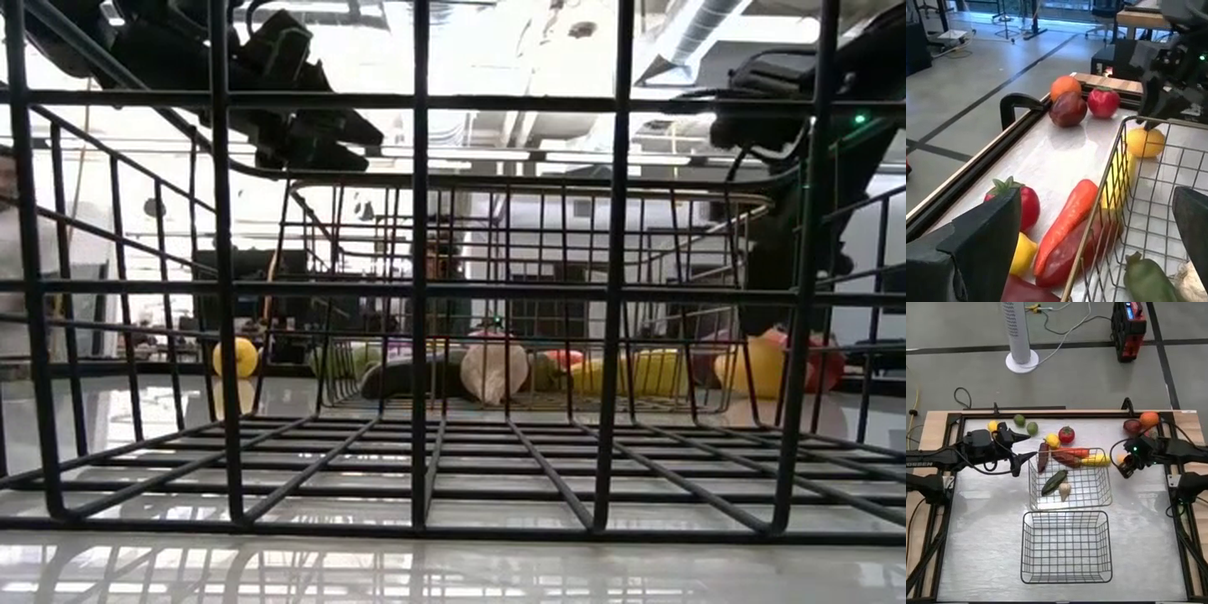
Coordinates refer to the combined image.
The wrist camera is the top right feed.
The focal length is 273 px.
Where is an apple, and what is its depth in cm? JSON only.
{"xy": [1104, 101], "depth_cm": 56.9}
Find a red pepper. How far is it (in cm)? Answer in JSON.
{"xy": [1069, 219], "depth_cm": 33.8}
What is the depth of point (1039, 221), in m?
0.371
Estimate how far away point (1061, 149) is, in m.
0.510
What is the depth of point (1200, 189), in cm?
42.5
